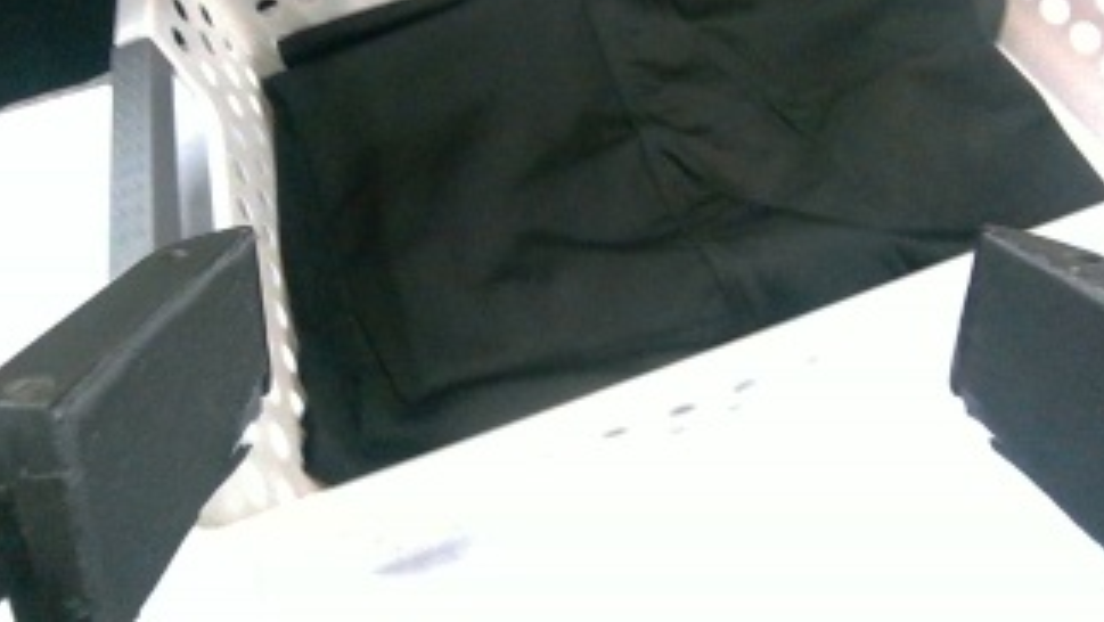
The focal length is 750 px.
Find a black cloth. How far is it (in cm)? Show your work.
Location: (623, 152)
Opposite edges: (288, 269), (1004, 8)
Size in pixels = √((1004 − 288)² + (269 − 8)²) = 762 px
Actual size ≈ 25.0 cm
Distance = focal length × actual size ÷ size in pixels = 750 × 25.0 ÷ 762 = 24.6 cm
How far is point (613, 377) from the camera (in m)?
0.202
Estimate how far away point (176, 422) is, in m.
0.073
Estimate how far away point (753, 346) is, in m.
0.131
